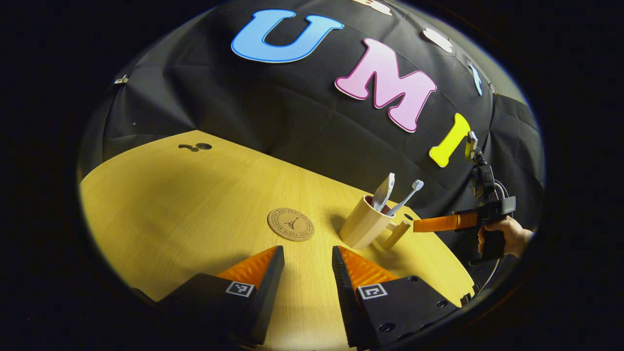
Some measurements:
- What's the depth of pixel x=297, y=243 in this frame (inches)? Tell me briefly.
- Somewhere near 9.3 inches.
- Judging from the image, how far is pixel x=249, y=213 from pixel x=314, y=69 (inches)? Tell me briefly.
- Around 18.6 inches.
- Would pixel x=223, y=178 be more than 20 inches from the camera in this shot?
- Nope.
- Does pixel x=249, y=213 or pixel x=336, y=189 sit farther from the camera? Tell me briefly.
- Pixel x=336, y=189 is farther.
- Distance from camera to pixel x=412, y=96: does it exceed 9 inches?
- Yep.
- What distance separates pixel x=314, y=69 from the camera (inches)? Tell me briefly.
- 14.3 inches or so.
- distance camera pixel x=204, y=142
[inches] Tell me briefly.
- The depth is 16.4 inches.
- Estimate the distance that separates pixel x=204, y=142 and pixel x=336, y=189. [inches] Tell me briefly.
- Around 19.3 inches, point to point.
